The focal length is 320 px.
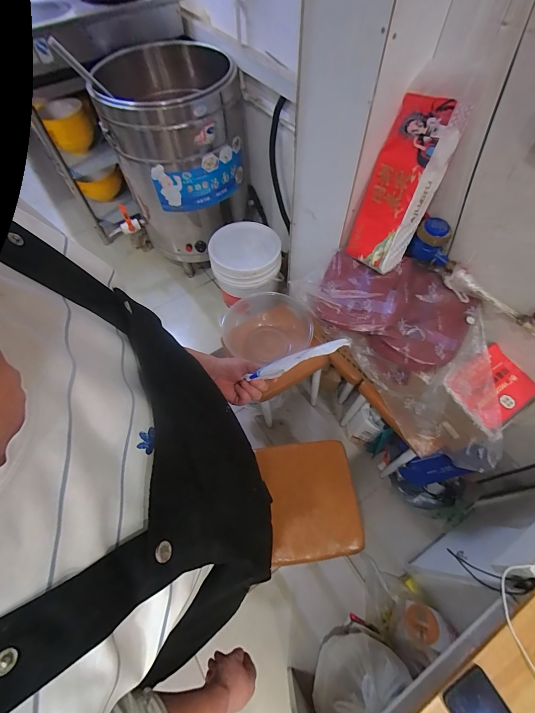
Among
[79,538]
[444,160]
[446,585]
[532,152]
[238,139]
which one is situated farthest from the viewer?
[238,139]

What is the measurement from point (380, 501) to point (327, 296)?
91.3 centimetres

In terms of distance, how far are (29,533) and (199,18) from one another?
1811 millimetres

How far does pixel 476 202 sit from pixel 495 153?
113mm

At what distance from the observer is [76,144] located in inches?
59.07

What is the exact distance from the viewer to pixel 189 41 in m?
1.250

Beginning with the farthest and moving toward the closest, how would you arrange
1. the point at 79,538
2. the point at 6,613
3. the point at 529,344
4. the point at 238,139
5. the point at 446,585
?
1. the point at 238,139
2. the point at 446,585
3. the point at 529,344
4. the point at 79,538
5. the point at 6,613

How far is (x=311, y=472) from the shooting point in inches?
36.81

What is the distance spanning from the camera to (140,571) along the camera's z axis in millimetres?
208

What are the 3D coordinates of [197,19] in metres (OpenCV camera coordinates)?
(-0.281, -1.349, 1.293)

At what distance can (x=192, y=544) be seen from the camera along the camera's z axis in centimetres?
24.5

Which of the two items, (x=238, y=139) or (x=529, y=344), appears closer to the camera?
(x=529, y=344)

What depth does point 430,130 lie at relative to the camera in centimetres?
69.1

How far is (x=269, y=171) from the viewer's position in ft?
4.714

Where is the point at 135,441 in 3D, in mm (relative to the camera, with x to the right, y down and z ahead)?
(-99, 64, 243)

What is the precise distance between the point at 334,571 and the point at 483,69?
57.37 inches

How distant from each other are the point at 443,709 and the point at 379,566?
0.772m

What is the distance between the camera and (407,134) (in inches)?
28.04

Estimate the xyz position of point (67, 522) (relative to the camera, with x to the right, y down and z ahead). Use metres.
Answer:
(-0.114, 0.095, 0.185)

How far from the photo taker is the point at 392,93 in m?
0.680

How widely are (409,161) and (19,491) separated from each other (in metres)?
0.869

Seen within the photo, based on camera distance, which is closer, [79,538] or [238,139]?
[79,538]

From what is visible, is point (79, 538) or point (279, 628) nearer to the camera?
point (79, 538)
